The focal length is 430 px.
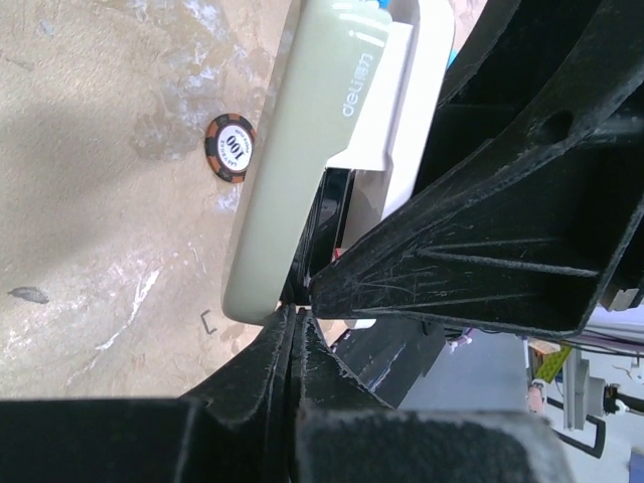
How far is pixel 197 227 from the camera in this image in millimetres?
236

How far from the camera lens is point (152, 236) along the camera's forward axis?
0.214m

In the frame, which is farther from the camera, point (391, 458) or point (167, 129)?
point (167, 129)

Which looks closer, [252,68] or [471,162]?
[471,162]

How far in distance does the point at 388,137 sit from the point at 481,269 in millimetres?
48

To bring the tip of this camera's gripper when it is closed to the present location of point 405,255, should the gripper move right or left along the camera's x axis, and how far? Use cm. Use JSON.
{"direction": "right", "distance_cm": 3.2}

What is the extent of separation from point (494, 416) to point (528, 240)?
0.101 m

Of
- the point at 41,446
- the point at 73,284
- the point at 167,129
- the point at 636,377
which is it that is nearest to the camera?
the point at 41,446

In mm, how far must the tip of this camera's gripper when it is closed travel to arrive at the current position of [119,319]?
102

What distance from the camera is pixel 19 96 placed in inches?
6.55

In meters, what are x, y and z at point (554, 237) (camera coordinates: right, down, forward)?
(0.066, -0.001, 0.122)

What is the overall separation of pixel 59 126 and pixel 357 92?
141 mm

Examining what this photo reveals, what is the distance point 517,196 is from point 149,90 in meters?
0.178

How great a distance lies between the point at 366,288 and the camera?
0.128 m

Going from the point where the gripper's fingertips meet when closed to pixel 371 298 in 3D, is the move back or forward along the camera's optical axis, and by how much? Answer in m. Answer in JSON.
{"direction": "back", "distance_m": 0.018}

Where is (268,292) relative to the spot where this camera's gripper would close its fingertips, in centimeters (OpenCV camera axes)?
(-0.7, -1.1, -2.2)

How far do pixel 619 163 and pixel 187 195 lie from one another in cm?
19.1

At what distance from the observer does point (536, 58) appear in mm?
133

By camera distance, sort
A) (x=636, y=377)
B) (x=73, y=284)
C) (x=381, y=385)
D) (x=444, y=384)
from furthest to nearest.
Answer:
(x=636, y=377)
(x=444, y=384)
(x=381, y=385)
(x=73, y=284)

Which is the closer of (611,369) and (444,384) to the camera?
(444,384)

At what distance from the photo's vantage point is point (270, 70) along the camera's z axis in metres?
0.275

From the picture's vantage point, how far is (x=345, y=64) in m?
0.098

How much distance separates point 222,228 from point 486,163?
172mm

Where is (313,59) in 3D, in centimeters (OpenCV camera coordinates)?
(-0.2, -4.1, 9.7)

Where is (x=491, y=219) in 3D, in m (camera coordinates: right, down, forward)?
(0.046, -0.006, 0.118)

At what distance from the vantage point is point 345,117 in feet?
0.340

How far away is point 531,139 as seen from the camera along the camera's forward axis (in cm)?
10.2
